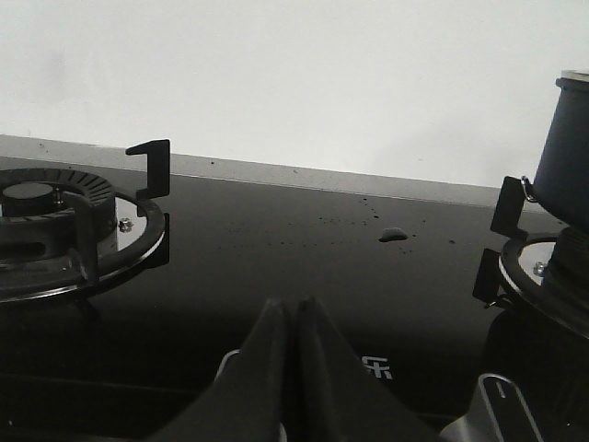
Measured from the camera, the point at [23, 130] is 57.3 centimetres away.
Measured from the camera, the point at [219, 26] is 51.2 centimetres away.
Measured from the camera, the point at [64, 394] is 20.7 centimetres away.
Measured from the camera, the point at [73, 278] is 28.3 centimetres away.
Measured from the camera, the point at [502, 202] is 38.9 centimetres away.
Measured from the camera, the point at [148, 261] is 32.3 centimetres away.
